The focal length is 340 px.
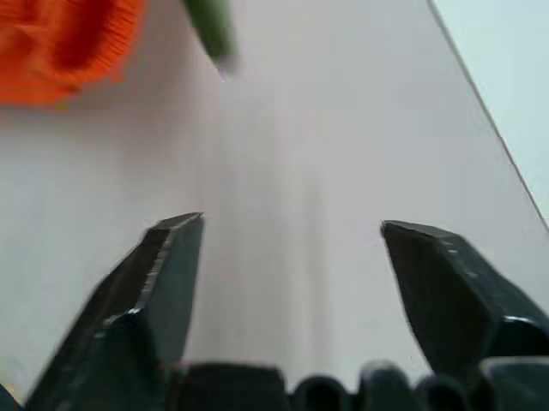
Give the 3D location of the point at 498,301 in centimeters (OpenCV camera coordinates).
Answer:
(4.1, 1.7, 6.0)

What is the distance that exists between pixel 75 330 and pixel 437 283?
0.071 m

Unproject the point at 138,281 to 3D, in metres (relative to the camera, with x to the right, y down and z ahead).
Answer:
(-0.024, 0.014, 0.062)

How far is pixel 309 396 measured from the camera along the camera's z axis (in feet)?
0.202

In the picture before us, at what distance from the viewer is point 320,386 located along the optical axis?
6.2cm

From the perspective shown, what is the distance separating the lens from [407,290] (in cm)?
8.7

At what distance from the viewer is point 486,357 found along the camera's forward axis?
2.38 inches

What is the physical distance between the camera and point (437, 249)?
7.2cm

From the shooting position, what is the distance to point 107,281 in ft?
0.207

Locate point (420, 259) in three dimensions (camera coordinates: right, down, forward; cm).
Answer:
(3.5, 1.3, 8.0)

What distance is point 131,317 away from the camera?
0.057 metres

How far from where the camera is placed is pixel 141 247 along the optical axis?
7.0cm

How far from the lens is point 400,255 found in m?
0.092
